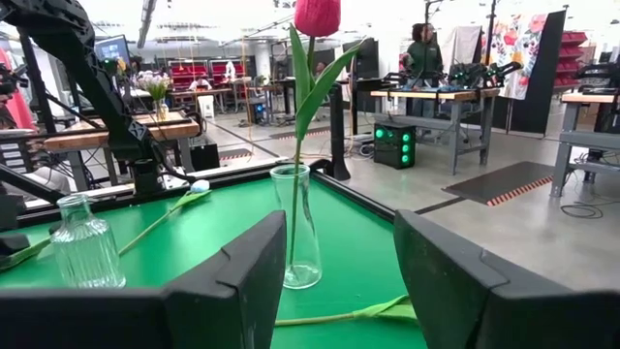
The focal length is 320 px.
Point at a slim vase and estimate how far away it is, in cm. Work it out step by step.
Position in the image: (304, 270)
Endpoints: (289, 165), (304, 288)
Size in the image = sqrt((304 - 289)**2 + (288 - 165)**2) = 124 px
Real size ~ 15.0 cm
Distance = focal length * real size / size in the image = 320 * 15.0 / 124 = 38.7 cm
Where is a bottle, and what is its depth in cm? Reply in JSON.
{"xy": [82, 240], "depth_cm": 35.3}
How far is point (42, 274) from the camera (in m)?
0.442
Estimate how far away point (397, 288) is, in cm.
36.7
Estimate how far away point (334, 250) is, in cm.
45.4
